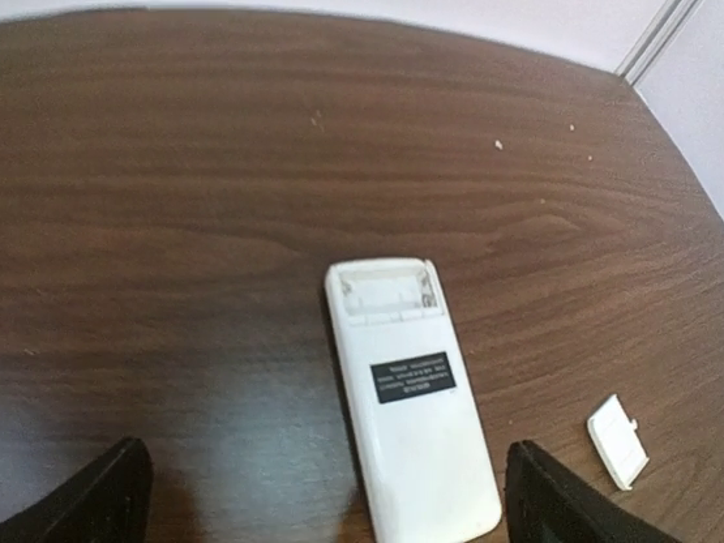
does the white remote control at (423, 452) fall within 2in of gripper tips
no

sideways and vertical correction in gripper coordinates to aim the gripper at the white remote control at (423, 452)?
right: 1.5in, then down: 2.1in

